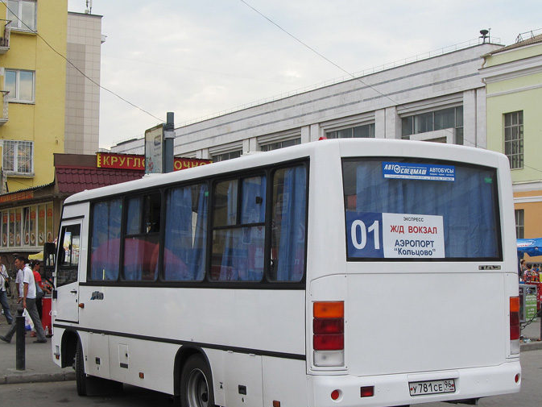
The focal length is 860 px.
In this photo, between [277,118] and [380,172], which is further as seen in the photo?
[277,118]

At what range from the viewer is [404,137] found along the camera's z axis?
50932 millimetres

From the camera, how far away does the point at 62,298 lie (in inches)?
486

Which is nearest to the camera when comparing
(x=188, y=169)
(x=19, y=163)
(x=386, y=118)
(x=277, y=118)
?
(x=188, y=169)

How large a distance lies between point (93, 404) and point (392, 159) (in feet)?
18.7

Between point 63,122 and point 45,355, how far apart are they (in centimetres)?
2580

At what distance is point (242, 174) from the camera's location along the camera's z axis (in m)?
8.47

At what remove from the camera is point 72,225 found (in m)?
12.1

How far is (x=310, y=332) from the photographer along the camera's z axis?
7.34 meters

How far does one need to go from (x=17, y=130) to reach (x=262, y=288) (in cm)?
3396

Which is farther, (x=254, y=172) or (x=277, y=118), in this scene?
(x=277, y=118)

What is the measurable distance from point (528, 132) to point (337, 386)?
137 ft

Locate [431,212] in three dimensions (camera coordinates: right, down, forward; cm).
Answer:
(150, 8, 801)

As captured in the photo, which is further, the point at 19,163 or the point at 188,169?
the point at 19,163

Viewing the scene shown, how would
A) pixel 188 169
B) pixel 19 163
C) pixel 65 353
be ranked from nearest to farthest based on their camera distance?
pixel 188 169, pixel 65 353, pixel 19 163

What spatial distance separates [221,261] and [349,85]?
48.3m

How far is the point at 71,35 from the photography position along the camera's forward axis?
2380 inches

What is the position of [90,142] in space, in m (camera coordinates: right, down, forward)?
(-13.84, -4.69, 66.21)

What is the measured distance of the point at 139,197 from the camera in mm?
10318

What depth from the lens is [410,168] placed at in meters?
7.96

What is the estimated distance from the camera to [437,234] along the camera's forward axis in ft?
26.3

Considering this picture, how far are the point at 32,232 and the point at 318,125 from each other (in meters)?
29.7

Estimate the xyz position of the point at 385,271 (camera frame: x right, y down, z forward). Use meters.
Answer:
(1.02, 0.60, 7.64)
